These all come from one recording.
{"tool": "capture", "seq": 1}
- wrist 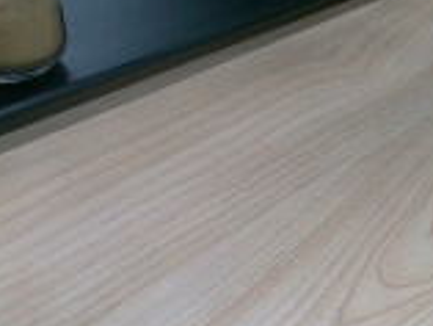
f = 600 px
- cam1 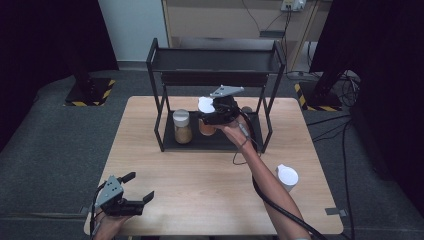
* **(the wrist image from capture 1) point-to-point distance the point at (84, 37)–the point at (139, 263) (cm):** 19.8
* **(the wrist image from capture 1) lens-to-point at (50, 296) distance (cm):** 23.1
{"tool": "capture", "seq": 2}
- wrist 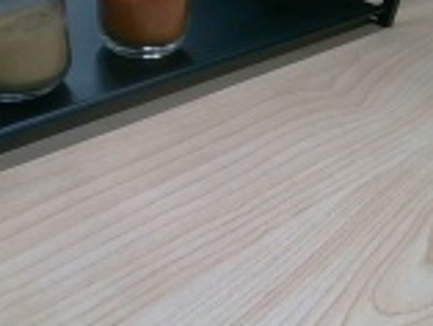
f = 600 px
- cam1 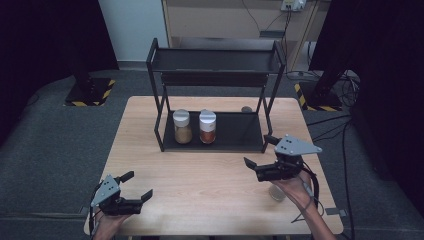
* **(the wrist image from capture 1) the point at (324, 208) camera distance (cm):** 29.8
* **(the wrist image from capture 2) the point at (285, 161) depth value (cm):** 35.5
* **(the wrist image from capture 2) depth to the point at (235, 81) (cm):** 43.4
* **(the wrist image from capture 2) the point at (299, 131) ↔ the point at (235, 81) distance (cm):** 7.0
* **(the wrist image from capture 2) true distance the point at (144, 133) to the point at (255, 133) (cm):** 6.9
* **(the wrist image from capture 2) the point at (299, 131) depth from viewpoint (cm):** 38.9
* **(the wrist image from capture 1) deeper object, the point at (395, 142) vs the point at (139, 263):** point at (395, 142)
